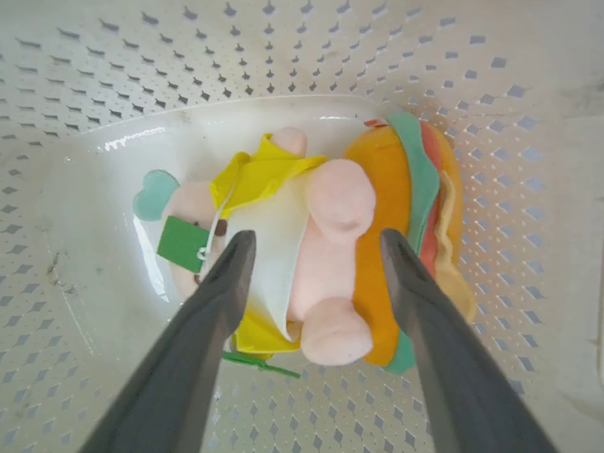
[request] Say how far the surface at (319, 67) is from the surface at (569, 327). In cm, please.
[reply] Approximately 16.1 cm.
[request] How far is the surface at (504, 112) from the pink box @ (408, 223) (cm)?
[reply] Pink box not visible.
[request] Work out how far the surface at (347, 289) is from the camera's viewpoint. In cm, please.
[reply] Approximately 14.4 cm.
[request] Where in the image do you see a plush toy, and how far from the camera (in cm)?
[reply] (391, 189), 13.9 cm
